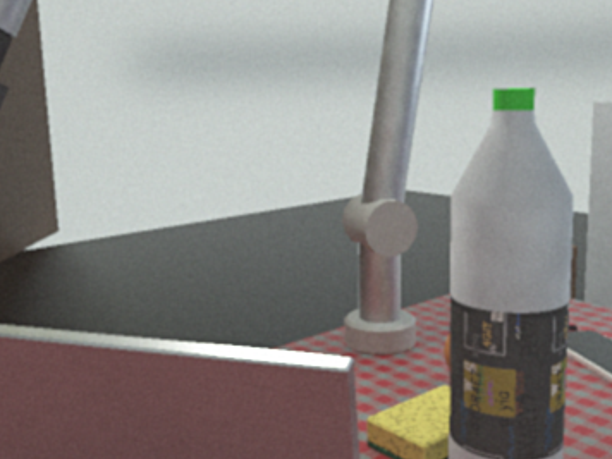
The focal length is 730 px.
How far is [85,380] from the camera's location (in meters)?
0.280

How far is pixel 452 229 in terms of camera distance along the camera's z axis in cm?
54.7

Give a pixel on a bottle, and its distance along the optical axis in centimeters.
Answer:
(509, 313), 51.9 centimeters

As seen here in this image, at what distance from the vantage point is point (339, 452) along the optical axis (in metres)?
0.255

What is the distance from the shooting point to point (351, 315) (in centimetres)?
90.4

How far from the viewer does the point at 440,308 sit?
1034mm
